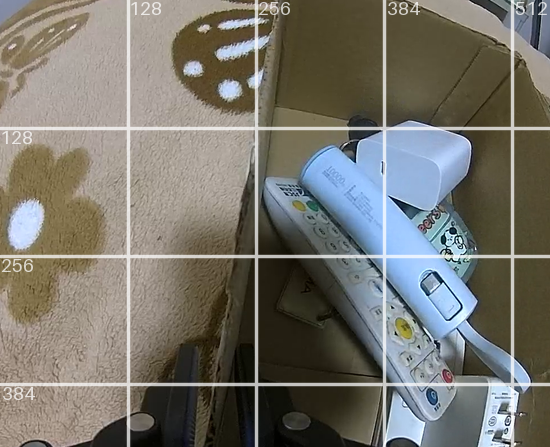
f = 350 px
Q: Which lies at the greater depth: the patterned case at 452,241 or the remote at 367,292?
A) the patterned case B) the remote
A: A)
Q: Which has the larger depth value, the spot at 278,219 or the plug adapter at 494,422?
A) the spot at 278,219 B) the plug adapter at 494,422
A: A)
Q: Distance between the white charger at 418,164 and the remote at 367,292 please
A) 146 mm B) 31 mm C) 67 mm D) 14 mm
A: C)
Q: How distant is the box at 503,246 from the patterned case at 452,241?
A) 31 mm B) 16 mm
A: A)
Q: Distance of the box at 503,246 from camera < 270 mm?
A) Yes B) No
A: A)
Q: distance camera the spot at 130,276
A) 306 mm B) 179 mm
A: B)
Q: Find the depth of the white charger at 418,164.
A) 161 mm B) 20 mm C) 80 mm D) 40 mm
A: A)
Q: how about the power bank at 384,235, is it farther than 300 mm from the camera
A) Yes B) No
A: B)
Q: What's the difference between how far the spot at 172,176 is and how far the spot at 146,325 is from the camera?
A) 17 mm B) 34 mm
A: B)
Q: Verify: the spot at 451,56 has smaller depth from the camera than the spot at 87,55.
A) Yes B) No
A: A)
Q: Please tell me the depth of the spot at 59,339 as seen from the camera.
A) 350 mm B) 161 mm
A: B)
